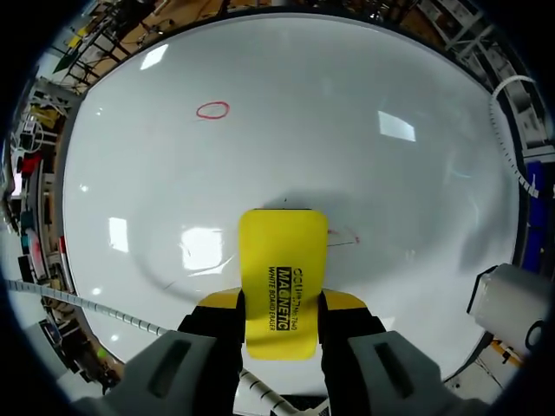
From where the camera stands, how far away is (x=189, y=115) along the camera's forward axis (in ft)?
0.43

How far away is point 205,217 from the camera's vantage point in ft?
0.44

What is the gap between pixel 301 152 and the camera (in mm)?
127

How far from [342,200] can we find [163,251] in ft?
0.52

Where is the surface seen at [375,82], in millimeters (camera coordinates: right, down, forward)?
(84, -117, 118)

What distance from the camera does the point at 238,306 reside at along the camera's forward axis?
3.17 inches

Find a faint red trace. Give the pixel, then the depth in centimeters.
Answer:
[344, 241], 12.9 centimeters

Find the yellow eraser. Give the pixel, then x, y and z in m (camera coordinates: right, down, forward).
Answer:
(284, 263), at (0.001, 0.027, 0.092)

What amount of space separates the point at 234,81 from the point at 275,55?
47mm

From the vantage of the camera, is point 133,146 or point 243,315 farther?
point 133,146

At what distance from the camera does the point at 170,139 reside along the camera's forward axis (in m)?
0.13

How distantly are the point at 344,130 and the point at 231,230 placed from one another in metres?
0.12

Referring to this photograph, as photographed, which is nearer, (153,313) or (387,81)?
(387,81)

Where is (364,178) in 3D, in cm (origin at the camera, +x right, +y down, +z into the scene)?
(6.2, -2.5, 12.5)

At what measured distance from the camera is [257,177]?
0.428 feet

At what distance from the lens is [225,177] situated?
0.434 feet

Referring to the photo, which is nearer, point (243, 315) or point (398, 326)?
point (243, 315)

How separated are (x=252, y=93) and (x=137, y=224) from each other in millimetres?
164

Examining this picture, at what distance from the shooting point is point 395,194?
12.4 centimetres
